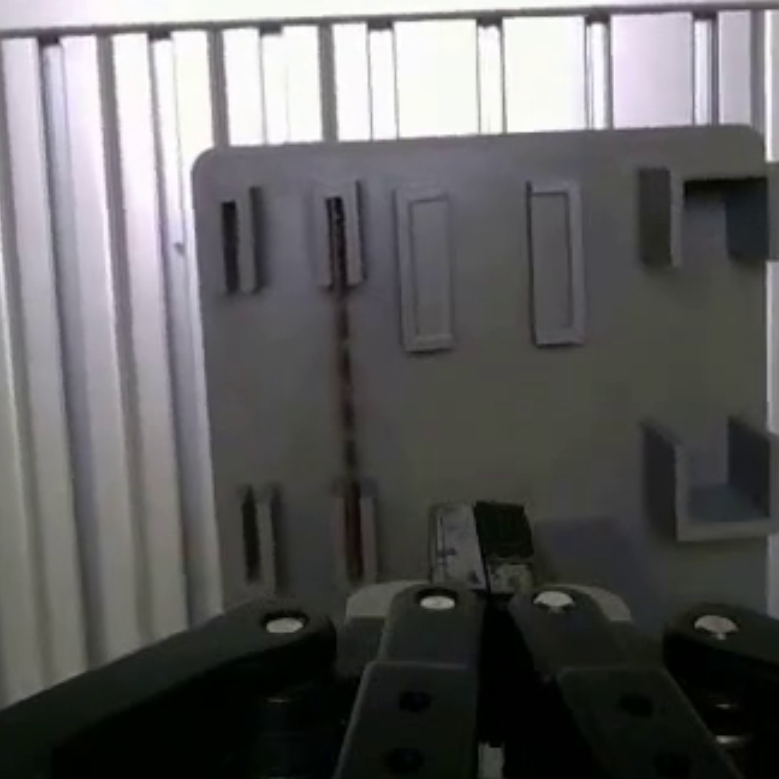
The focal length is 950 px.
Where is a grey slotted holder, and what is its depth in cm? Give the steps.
Pixel: (556, 299)
Opposite edges: (208, 390), (765, 365)
Span in pixels = sqrt((765 - 208)**2 + (390 - 365)**2) = 558 px
Physical span ~ 20.5 cm
Distance from the camera = focal length * physical span / span in pixels = 950 * 20.5 / 558 = 34.9 cm
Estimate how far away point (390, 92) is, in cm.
34.5
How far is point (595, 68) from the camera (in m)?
0.346
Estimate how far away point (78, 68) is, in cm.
34.1
